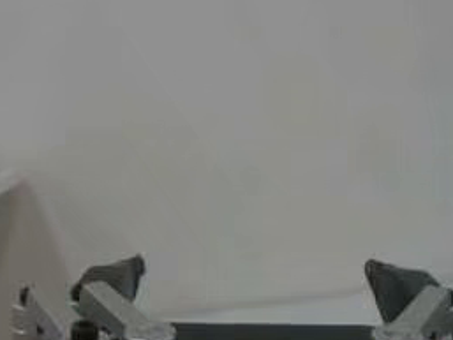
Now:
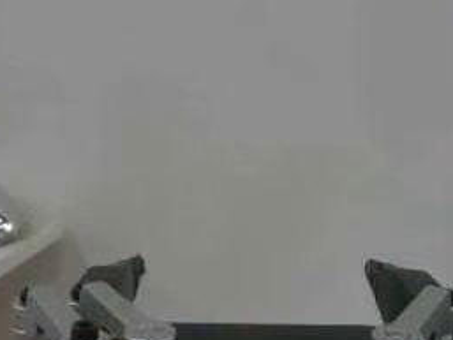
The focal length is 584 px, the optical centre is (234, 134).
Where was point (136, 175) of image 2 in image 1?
[93, 123]
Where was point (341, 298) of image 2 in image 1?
[295, 246]
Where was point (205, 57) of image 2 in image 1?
[164, 3]
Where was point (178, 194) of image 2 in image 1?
[136, 143]
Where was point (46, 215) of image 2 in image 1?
[2, 163]
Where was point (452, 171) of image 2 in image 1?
[406, 123]
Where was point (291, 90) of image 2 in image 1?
[250, 39]
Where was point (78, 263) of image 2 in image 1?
[35, 211]
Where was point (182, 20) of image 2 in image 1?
out of view
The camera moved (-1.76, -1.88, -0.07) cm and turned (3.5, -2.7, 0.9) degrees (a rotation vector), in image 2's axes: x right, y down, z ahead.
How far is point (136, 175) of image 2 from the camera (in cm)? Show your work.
Same point in image 1: (93, 123)
Lens distortion: small
With the camera's turn undone = (93, 123) rotated by (-3.5, 2.7, -0.9) degrees = (122, 161)
Shift in x = 122 - 136 = -14 px
Pixels from centre = 122 - 234 = -112 px
Depth = (focal length * move right - pixels from centre * move ahead) / shift = (584 * (-1.76) - (-112) * (-0.07)) / (-14) = (-1027.84 - 7.84) / (-14) = -1035.68 / (-14) = 74.0 cm
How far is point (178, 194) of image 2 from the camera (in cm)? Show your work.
Same point in image 1: (136, 143)
Lens distortion: small
With the camera's turn undone = (136, 143) rotated by (-3.5, 2.7, -0.9) degrees = (164, 180)
Shift in x = 164 - 178 = -14 px
Pixels from centre = 164 - 234 = -70 px
Depth = (focal length * move right - pixels from centre * move ahead) / shift = (584 * (-1.76) - (-70) * (-0.07)) / (-14) = (-1027.84 - 4.9) / (-14) = -1032.74 / (-14) = 73.8 cm
